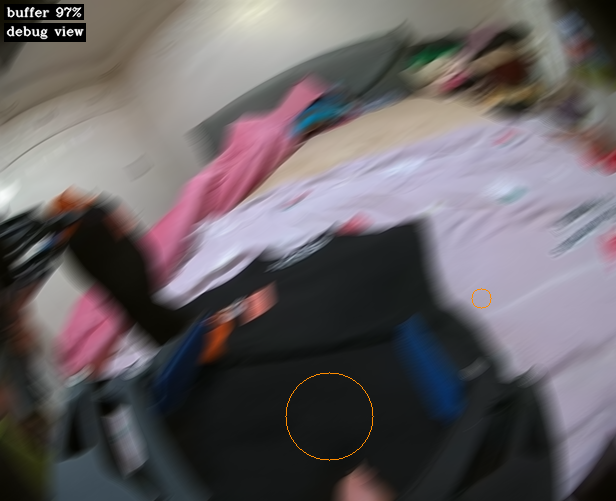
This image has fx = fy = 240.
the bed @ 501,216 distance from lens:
24.6 cm.
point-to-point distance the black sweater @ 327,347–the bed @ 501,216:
29.3 cm.
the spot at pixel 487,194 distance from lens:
29.2 cm.
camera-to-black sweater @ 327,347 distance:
23.5 cm.
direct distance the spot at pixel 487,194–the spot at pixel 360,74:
176.7 cm.
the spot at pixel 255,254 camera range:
46.4 cm.
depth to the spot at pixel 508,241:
21.4 cm.
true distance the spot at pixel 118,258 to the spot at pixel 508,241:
45.9 cm.
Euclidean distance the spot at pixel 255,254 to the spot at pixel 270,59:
213.6 cm.
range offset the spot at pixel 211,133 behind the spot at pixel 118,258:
177.5 cm.
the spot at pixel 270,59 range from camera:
162.1 cm.
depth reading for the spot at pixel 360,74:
145.0 cm.
